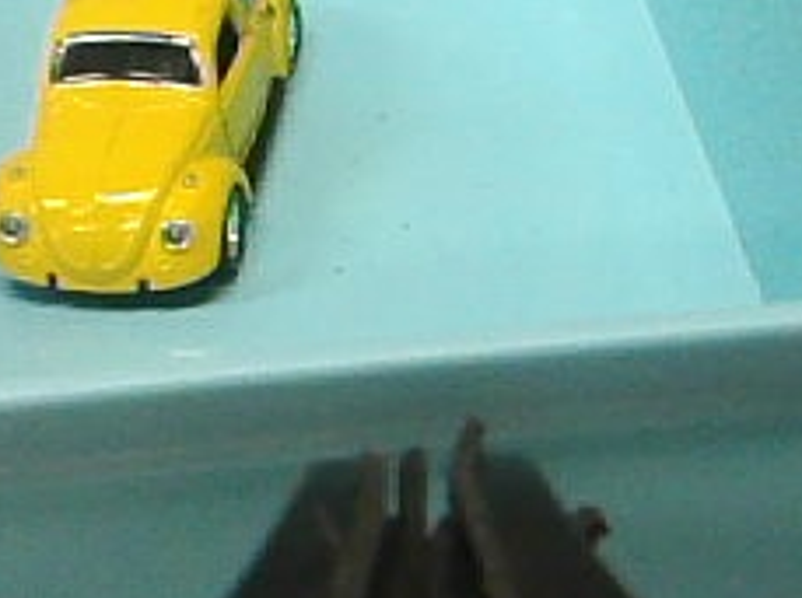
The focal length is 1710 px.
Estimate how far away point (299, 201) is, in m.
0.352
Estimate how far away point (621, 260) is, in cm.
33.4
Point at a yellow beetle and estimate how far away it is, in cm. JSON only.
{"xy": [124, 197], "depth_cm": 31.9}
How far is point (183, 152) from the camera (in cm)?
32.5
